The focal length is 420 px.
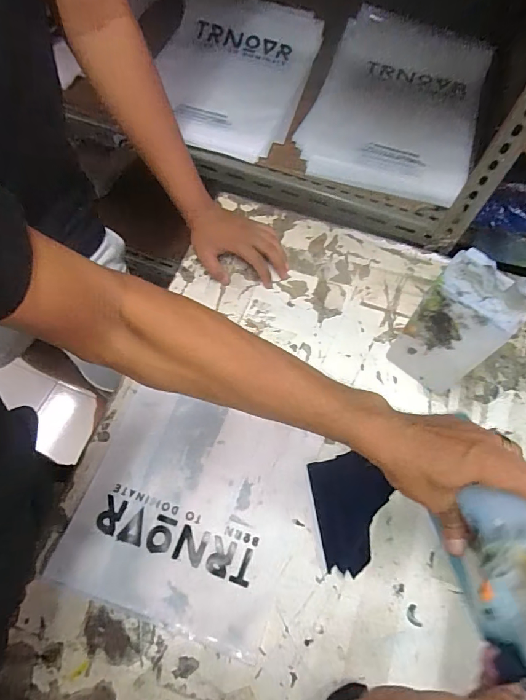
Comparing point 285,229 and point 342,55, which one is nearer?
point 285,229

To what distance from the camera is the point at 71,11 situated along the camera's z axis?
45.8 centimetres

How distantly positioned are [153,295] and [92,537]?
0.328m

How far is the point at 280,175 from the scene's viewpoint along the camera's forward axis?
68.9 centimetres

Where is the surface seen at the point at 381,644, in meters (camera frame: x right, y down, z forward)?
(0.128, 0.319, 0.444)

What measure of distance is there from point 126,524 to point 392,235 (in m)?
0.573

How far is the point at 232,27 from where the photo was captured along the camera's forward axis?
789 millimetres

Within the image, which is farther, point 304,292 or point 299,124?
point 299,124

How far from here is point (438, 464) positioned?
30.9 cm

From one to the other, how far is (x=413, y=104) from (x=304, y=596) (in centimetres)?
79.8

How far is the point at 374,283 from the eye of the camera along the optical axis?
0.639m

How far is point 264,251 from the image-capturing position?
0.624 meters

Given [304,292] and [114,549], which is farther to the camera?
[304,292]

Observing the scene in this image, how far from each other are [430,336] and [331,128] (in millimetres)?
421

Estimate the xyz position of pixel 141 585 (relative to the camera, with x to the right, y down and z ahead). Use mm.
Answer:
(-134, 262, 465)

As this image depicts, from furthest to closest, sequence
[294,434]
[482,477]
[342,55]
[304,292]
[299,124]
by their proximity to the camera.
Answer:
1. [342,55]
2. [299,124]
3. [304,292]
4. [294,434]
5. [482,477]

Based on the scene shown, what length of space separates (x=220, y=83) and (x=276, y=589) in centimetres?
81.4

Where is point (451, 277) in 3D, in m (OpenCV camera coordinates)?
(0.193, -0.074, 0.420)

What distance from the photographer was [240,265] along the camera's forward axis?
2.134 ft

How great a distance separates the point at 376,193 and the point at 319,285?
0.596 feet

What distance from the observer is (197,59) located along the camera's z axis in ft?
2.556

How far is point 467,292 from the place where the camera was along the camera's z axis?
41.3 centimetres

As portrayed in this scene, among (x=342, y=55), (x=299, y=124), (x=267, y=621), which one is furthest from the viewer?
(x=342, y=55)
